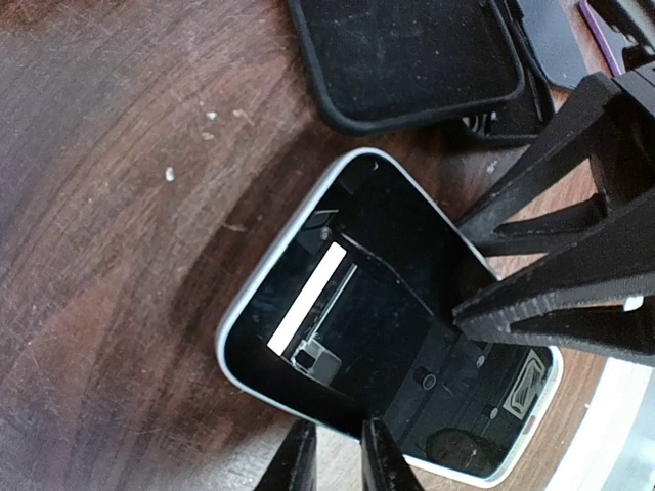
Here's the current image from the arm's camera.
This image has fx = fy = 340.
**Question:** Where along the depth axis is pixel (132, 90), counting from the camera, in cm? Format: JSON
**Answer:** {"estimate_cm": 8.3}

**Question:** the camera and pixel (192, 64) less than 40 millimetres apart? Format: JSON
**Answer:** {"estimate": false}

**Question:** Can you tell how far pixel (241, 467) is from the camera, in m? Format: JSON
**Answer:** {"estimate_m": 0.096}

